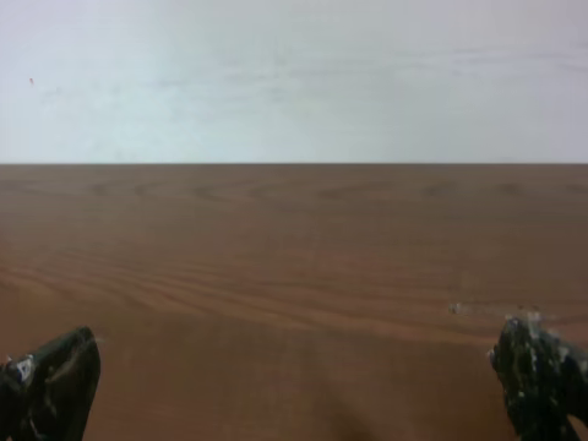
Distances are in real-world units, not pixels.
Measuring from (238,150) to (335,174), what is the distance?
0.177 metres

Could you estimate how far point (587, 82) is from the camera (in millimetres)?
489

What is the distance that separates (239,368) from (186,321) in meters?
0.079

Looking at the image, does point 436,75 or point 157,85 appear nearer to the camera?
point 436,75

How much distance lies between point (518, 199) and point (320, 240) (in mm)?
244

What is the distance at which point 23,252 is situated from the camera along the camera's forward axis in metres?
0.499

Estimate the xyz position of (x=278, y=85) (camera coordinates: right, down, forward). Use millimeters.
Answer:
(-23, -203, 594)

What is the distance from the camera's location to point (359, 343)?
1.038 ft

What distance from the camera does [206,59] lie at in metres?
0.605

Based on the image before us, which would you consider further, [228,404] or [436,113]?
[436,113]

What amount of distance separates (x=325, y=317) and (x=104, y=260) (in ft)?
0.915

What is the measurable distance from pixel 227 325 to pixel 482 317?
214mm

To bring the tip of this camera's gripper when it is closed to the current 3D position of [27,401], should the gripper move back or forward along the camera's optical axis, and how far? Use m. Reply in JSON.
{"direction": "back", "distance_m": 0.025}

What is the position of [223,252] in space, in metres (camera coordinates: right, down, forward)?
(-0.080, 0.037, 0.450)

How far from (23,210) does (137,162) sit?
0.203 m

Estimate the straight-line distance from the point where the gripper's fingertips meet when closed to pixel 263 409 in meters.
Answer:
0.206

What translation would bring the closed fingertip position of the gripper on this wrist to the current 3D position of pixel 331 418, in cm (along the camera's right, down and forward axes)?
(2.7, 9.8, 17.0)

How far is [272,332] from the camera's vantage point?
33.6 cm

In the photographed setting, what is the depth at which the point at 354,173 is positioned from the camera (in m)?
0.588

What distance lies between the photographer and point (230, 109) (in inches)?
25.01

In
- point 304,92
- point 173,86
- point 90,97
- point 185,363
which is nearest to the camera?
point 185,363

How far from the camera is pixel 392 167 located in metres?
0.594

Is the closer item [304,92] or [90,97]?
[304,92]

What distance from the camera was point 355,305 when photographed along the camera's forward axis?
352 millimetres

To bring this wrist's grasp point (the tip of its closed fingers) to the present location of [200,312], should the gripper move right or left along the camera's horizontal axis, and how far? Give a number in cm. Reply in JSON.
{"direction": "left", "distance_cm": 8.5}

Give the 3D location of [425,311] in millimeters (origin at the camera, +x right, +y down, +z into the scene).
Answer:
(111, 77, 337)

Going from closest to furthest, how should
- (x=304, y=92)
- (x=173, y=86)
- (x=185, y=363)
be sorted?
(x=185, y=363) → (x=304, y=92) → (x=173, y=86)
